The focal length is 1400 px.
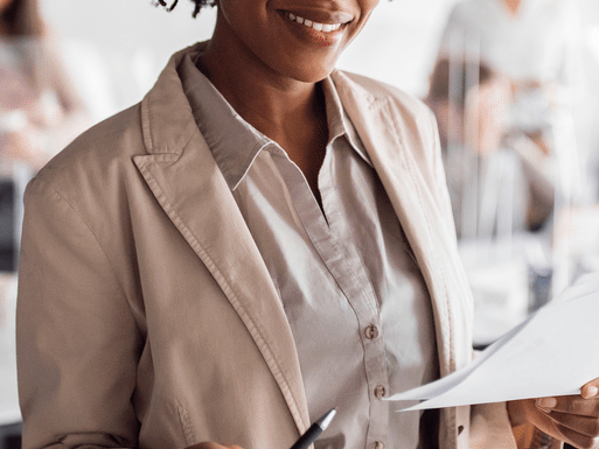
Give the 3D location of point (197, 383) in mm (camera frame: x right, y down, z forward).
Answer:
(-76, 120, 1101)

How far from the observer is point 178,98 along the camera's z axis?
1.17 metres

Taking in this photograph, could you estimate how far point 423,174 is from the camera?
1.27 meters

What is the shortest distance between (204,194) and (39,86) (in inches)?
86.9

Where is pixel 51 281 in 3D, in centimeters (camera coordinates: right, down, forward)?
(-18, 4, 109)

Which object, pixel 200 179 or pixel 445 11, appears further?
pixel 445 11

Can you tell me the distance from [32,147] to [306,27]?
6.54ft

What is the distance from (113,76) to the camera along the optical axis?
13.1ft

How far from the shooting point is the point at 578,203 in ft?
10.3

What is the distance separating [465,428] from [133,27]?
4.57 m

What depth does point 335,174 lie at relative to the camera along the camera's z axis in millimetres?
1203

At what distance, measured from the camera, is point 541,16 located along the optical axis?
12.9ft

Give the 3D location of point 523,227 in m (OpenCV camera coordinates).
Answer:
(0.54, 0.01, 3.36)

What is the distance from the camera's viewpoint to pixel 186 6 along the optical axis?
17.6 ft

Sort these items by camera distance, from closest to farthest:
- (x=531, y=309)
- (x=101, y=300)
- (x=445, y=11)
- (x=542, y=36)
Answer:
(x=101, y=300)
(x=531, y=309)
(x=542, y=36)
(x=445, y=11)

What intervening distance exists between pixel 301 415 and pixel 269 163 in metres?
0.21

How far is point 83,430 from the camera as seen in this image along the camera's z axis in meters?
1.12

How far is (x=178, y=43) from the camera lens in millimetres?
5414

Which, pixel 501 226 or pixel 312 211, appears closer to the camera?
pixel 312 211

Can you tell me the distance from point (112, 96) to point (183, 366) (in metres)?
2.88

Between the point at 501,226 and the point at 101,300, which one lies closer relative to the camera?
the point at 101,300

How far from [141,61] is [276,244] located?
2.90m

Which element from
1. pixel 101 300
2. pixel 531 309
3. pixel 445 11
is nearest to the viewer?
pixel 101 300
